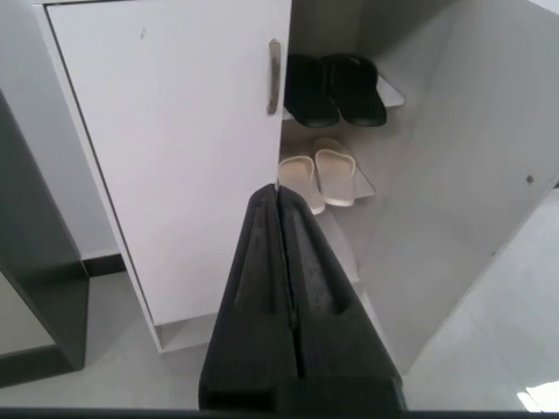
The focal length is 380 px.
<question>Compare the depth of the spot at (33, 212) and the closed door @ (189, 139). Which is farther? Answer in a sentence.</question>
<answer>Of the spot at (33, 212) and the closed door @ (189, 139), the one with the larger depth is the spot at (33, 212).</answer>
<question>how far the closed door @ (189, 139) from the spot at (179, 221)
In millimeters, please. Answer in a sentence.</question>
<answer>Measured in 3D, the distance from the closed door @ (189, 139) to the spot at (179, 221) is 153 millimeters.</answer>
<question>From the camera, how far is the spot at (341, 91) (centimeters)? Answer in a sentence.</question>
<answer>Relative to the camera, the spot at (341, 91) sits at a depth of 62.6 centimeters.</answer>
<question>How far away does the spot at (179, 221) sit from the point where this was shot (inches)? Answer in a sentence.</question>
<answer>The camera is separated from the spot at (179, 221) by 23.3 inches.</answer>
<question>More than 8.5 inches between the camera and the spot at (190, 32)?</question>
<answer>yes</answer>
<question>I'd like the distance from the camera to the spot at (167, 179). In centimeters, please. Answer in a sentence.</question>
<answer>The spot at (167, 179) appears at a camera distance of 53.1 centimeters.</answer>
